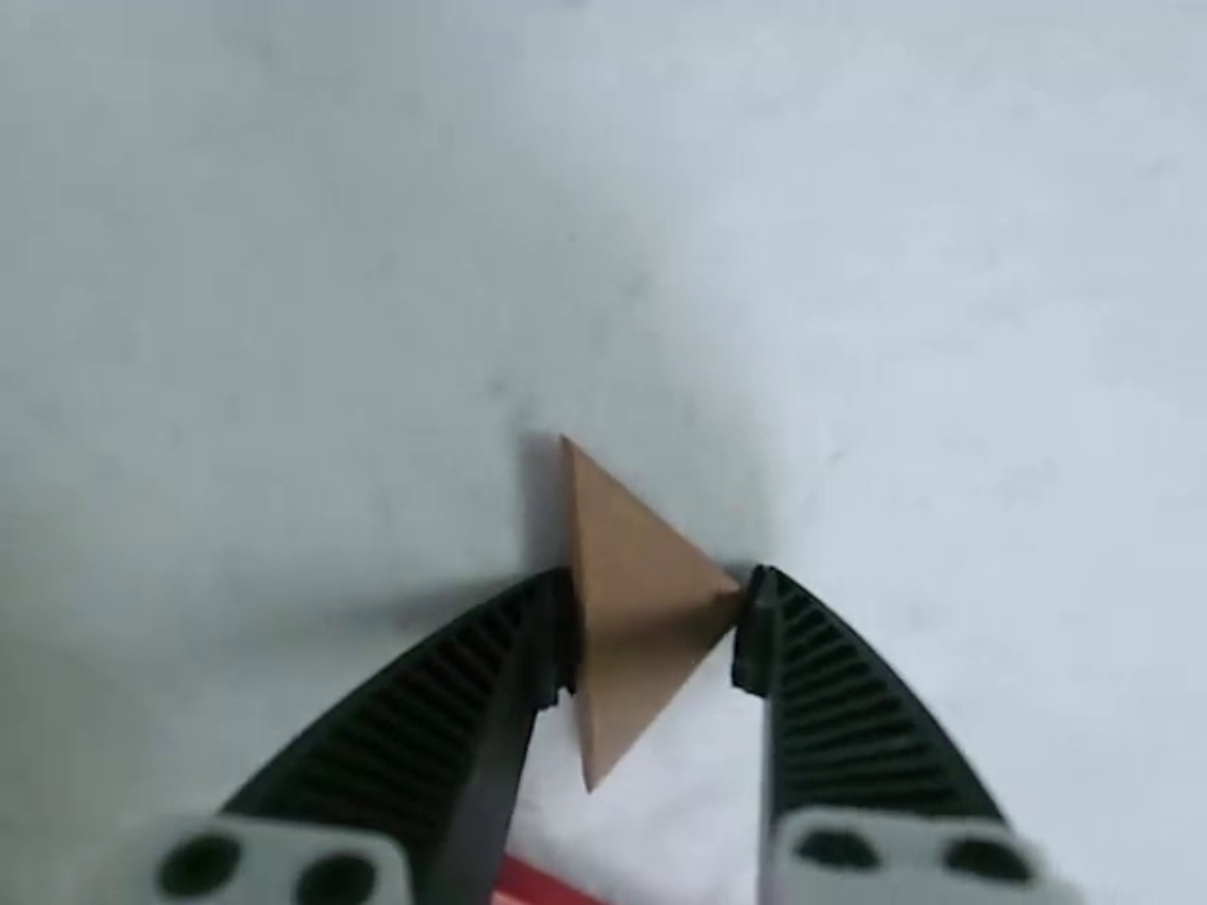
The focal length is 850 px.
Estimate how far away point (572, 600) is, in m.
0.127
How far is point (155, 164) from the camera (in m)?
0.113
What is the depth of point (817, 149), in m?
0.125
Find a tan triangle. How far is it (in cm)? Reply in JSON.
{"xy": [655, 602], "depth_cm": 12.4}
